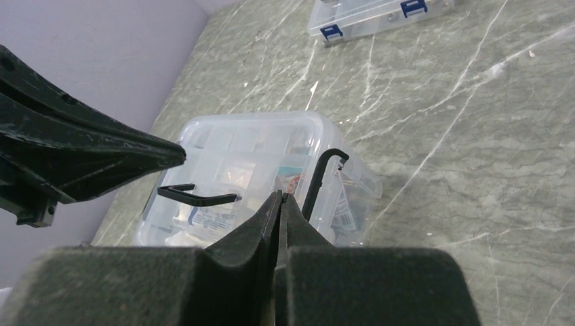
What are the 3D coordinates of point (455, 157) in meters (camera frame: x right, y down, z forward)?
(0.160, -0.004, 0.287)

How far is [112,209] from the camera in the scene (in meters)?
0.704

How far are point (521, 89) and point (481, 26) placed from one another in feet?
0.322

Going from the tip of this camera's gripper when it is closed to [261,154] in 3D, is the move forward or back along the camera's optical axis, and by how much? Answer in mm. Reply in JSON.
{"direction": "forward", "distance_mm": 106}

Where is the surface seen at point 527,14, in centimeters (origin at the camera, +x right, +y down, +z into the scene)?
(24.4, -15.3, 30.3)

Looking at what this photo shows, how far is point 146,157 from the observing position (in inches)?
8.33

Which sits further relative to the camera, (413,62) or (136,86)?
(136,86)

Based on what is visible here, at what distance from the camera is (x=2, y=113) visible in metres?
0.148

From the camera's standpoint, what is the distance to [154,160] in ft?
0.710

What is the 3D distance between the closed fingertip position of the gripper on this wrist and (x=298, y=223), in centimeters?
5.0

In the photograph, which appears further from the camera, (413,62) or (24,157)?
(413,62)

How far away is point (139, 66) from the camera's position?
758 millimetres

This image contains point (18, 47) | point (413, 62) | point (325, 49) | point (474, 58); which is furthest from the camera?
point (18, 47)

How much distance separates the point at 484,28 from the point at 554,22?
0.195ft

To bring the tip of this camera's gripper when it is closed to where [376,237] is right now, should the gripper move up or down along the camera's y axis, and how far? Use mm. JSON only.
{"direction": "down", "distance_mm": 59}

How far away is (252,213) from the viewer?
0.791 ft

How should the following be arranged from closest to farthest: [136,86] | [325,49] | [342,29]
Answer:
[342,29] → [325,49] → [136,86]

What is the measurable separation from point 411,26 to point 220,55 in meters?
0.457

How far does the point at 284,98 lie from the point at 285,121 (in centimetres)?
24.3

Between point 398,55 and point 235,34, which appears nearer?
point 398,55

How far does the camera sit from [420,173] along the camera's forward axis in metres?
0.301

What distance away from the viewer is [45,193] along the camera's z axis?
0.637ft

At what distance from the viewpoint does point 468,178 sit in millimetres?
273

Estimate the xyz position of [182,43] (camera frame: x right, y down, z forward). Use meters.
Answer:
(-0.314, -0.335, 0.833)

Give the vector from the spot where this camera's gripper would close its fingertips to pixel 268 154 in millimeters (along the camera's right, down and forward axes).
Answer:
(-15, -25, 101)

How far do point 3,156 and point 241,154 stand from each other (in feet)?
0.519

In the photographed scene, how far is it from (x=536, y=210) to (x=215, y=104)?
0.544 metres
